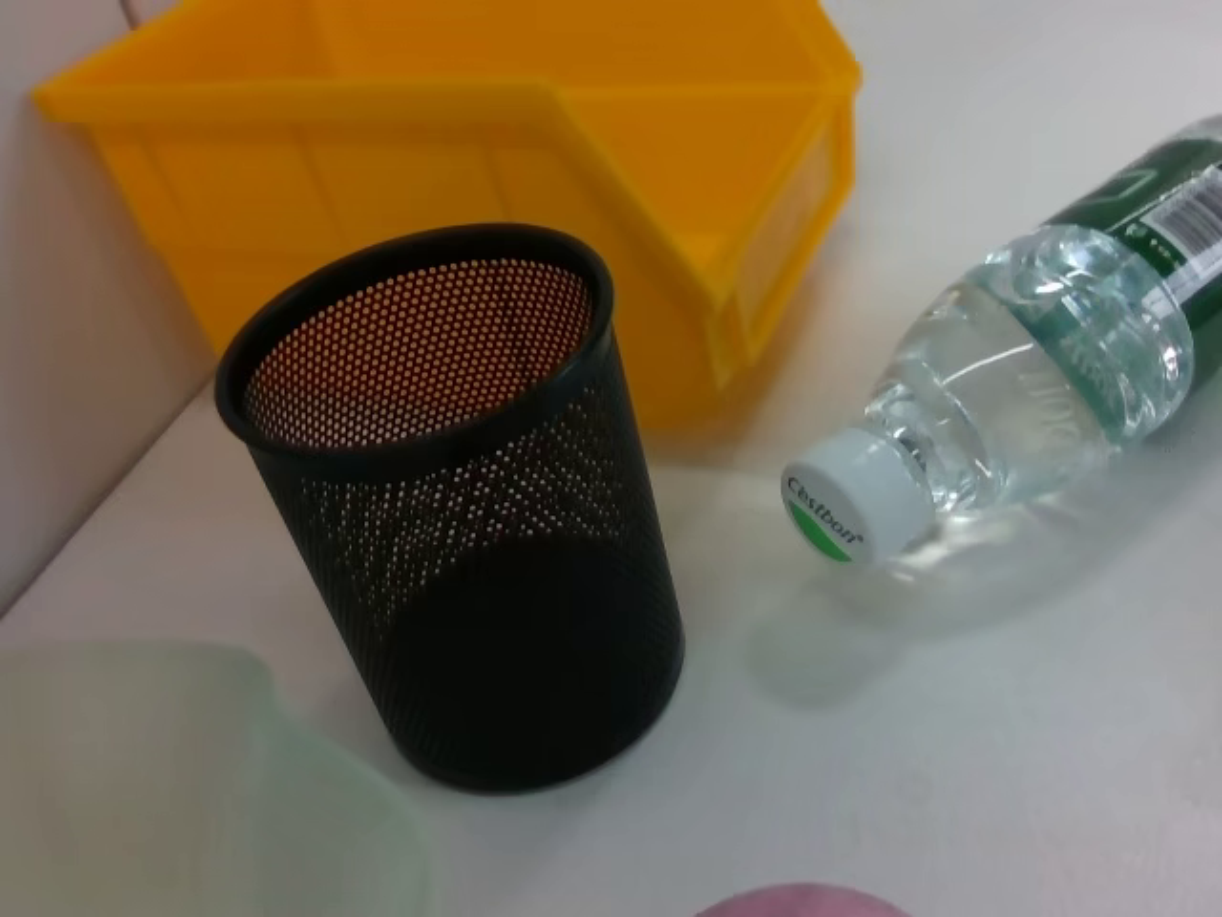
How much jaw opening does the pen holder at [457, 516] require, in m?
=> 0.074 metres
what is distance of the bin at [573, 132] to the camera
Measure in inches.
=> 11.2 inches
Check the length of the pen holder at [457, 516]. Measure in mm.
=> 129 millimetres
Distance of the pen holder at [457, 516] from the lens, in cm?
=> 21.9 centimetres
